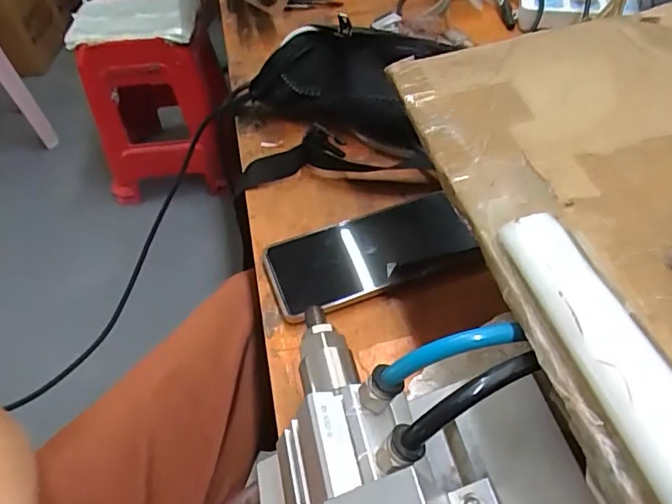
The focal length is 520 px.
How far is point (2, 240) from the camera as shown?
2108mm

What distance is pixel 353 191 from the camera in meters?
0.470

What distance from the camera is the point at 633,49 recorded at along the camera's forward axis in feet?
1.061

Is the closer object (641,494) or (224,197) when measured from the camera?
(641,494)

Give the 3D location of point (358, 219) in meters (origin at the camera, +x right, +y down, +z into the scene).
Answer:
(0.019, -0.027, 0.425)

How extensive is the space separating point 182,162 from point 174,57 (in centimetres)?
33.4

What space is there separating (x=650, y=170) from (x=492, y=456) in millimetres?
157

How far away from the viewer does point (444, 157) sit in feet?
0.901

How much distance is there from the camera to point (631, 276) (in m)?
0.204

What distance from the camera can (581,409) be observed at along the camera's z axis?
0.557 feet

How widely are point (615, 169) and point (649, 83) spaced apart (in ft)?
0.301

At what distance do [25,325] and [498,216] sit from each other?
92.33 inches

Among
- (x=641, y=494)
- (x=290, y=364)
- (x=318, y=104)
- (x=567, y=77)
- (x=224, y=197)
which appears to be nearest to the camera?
(x=641, y=494)

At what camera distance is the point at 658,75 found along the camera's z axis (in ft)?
0.987

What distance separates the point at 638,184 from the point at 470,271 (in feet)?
0.535

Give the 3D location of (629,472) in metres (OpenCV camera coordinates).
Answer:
(0.090, 0.068, 0.154)

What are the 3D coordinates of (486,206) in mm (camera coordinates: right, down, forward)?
(70, -21, 237)

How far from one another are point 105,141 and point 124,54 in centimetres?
27.7

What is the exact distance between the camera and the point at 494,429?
0.250m

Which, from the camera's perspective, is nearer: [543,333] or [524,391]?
[543,333]

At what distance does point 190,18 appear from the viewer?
1411 millimetres

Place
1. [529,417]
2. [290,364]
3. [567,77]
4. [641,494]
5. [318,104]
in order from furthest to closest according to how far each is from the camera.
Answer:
1. [318,104]
2. [290,364]
3. [567,77]
4. [529,417]
5. [641,494]

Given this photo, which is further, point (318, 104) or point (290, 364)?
point (318, 104)
